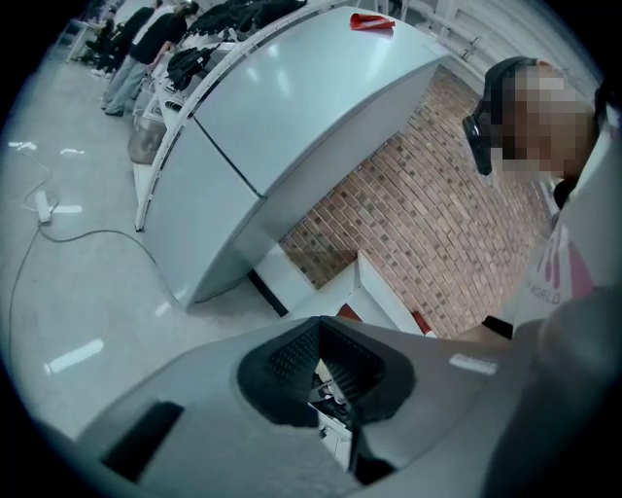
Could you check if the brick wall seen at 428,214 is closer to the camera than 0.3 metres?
No
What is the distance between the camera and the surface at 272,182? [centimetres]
33.6
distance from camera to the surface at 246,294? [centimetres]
93.0
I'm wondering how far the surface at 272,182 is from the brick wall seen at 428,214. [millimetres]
922
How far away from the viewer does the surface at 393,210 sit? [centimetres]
83.0
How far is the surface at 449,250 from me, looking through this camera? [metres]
0.764
